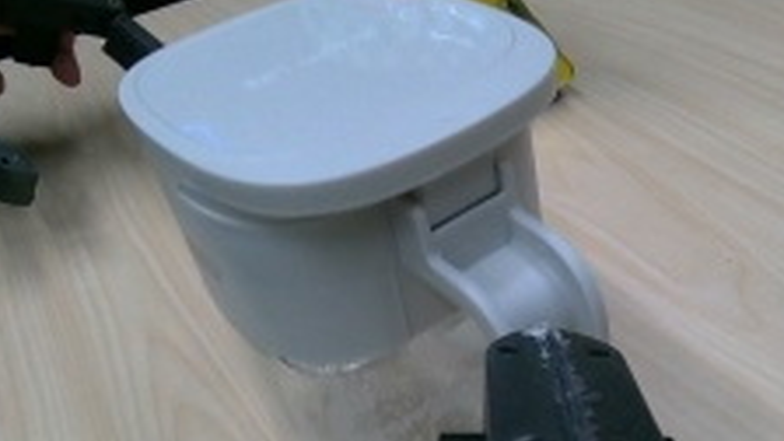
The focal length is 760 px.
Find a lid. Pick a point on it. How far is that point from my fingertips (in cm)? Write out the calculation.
Where the fingertips would meet: pixel (530, 390), depth ≈ 11.2 cm
Lid: pixel (344, 92), depth ≈ 15.0 cm
Forward = object depth − fingertip depth = 15.0 − 11.2 = 3.8 cm
Right of the fingertips ≈ -3.3 cm
Down from the fingertips ≈ -5.6 cm
Straight-line distance = √(forward² + right² + down²) = √(3.8² + (-3.3)² + (-5.6)²) = 7.5 cm
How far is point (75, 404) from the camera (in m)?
0.26
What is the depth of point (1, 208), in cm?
36.4
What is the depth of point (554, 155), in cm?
33.0
